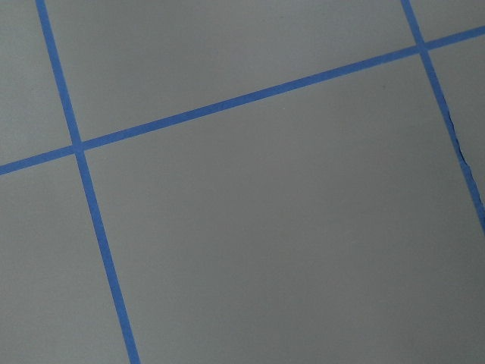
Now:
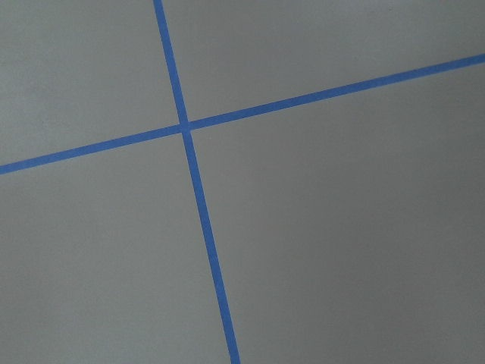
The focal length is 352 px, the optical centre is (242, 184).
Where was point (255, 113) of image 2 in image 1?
[150, 129]
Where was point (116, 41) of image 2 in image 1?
[2, 62]
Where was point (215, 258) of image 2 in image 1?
[115, 281]
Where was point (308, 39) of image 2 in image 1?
[201, 51]
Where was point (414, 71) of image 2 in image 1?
[308, 79]
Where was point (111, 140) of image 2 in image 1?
[1, 165]
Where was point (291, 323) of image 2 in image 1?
[197, 342]
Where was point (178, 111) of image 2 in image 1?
[70, 131]
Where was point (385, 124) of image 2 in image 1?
[282, 133]
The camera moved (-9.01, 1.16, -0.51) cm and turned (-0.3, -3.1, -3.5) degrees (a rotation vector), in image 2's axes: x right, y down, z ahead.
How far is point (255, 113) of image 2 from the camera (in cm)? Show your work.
Same point in image 1: (150, 129)
Lens distortion: small
Without the rotation = (150, 129) rotated by (0.3, 3.1, 3.5) degrees = (174, 123)
Shift in x = 174 - 255 = -81 px
Pixels from centre = 174 - 242 = -68 px
Depth = (focal length × move right - pixels from centre × move ahead) / shift = (352 × (-9.01) - (-68) × (-0.51)) / (-81) = (-3171.52 - 34.68) / (-81) = -3206.2 / (-81) = 39.6 cm
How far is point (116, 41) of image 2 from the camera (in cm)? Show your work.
Same point in image 1: (2, 62)
Lens distortion: small
Without the rotation = (2, 62) rotated by (0.3, 3.1, 3.5) degrees = (36, 51)
Shift in x = 36 - 116 = -80 px
Pixels from centre = 36 - 242 = -206 px
Depth = (focal length × move right - pixels from centre × move ahead) / shift = (352 × (-9.01) - (-206) × (-0.51)) / (-80) = (-3171.52 - 105.06) / (-80) = -3276.58 / (-80) = 41.0 cm
